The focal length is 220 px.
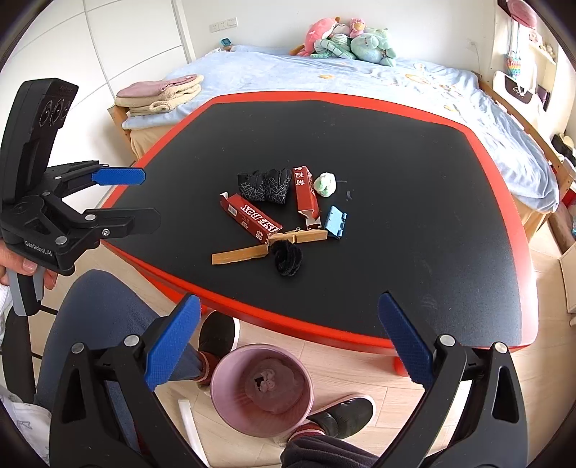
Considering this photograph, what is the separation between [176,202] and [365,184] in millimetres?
261

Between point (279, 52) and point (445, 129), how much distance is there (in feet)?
4.623

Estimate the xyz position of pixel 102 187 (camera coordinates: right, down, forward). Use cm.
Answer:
(-125.6, -31.3, 109.0)

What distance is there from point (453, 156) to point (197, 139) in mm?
488

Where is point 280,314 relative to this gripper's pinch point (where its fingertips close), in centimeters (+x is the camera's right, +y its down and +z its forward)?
(-0.7, 3.5, 5.9)

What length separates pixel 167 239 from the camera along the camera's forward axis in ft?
0.821

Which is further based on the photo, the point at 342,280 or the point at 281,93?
the point at 281,93

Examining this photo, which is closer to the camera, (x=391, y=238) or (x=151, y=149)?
(x=391, y=238)

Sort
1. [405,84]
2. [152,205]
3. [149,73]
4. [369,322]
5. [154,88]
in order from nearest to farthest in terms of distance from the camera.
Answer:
[369,322] < [152,205] < [154,88] < [405,84] < [149,73]

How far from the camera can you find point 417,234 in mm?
218

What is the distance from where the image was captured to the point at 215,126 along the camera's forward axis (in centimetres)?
41.4

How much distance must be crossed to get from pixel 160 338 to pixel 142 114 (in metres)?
1.027

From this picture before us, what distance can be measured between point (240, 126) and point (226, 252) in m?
0.289

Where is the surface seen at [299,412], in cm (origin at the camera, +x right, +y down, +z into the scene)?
(2.4, 36.9, 35.0)

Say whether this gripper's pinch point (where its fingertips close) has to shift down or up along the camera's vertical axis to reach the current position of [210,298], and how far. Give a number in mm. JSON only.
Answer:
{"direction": "down", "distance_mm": 27}

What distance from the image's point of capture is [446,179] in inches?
10.41

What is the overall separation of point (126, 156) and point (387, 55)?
1.821 meters

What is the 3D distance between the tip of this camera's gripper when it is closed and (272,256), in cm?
9.7

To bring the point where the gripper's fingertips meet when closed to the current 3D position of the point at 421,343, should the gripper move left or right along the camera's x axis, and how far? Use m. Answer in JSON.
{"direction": "right", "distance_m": 0.050}

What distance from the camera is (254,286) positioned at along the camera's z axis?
20.6 cm

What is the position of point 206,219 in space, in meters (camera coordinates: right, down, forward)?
(-0.101, -0.017, 0.262)

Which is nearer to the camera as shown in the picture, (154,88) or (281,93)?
(281,93)

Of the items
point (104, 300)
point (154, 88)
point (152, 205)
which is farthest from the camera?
point (154, 88)

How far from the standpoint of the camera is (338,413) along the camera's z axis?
0.409m

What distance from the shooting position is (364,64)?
2.937 feet

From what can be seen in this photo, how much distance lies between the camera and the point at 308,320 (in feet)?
0.597

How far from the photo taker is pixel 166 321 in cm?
8.0
